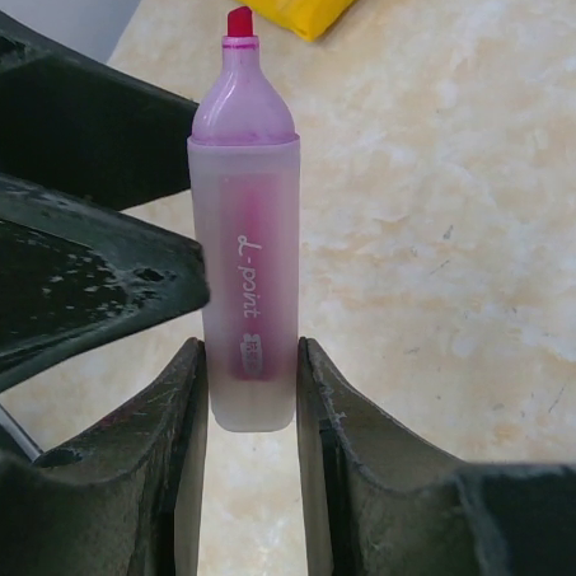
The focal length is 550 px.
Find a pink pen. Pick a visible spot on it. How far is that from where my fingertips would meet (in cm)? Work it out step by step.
Where the fingertips would meet: pixel (256, 350), depth ≈ 14.9 cm
Pink pen: pixel (242, 143), depth ≈ 10.9 cm
Forward = object depth - fingertip depth = 10.9 - 14.9 = -4.0 cm
Right of the fingertips ≈ -0.2 cm
Down from the fingertips ≈ -4.6 cm
Straight-line distance = √(forward² + right² + down²) = √((-4.0)² + (-0.2)² + (-4.6)²) = 6.1 cm
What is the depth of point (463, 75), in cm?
39.8
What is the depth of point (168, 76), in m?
0.60
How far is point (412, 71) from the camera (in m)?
0.42
